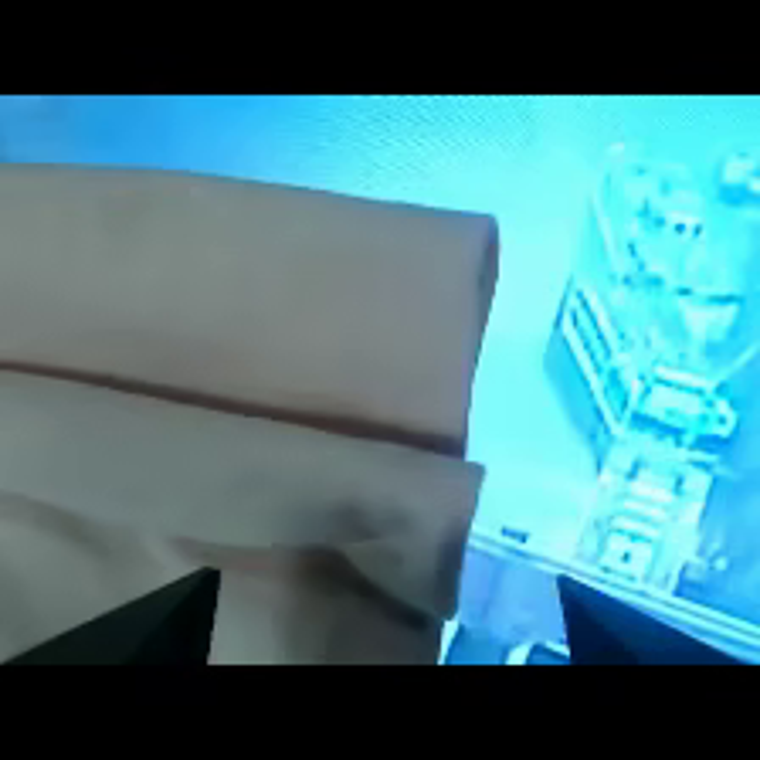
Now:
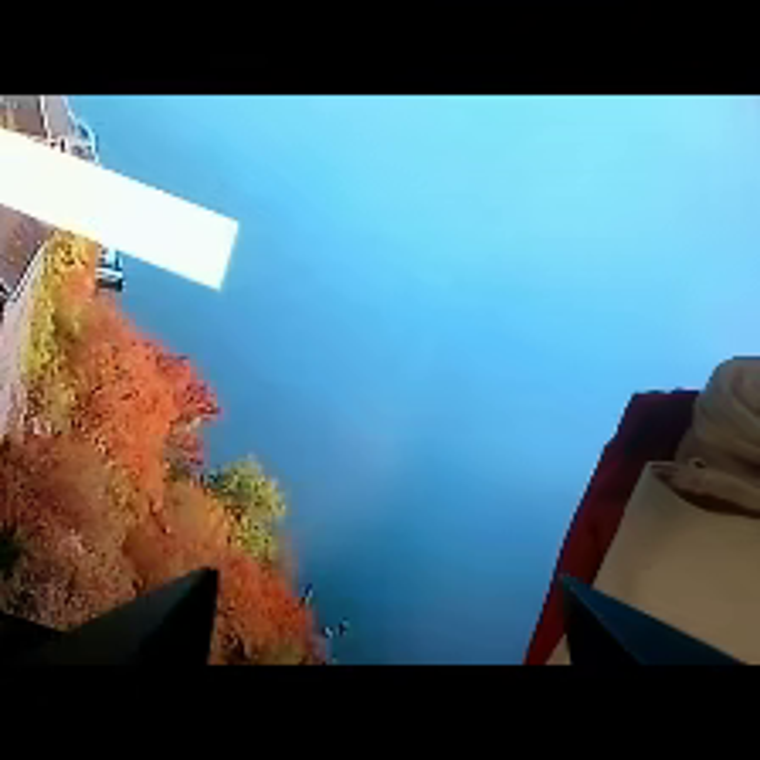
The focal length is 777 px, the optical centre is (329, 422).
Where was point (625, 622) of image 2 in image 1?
on the gripper
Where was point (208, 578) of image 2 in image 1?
on the gripper
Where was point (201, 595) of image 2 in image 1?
on the gripper
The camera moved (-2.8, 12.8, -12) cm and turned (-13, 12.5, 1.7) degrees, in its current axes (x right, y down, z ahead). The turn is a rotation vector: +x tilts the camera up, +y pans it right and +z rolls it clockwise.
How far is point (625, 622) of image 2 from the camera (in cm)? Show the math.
Match in image 1: it moves with the camera, so can't triangulate
Depth by eye ≈ 13.5 cm
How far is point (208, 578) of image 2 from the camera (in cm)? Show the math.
Match in image 1: it moves with the camera, so can't triangulate
Depth by eye ≈ 16.2 cm
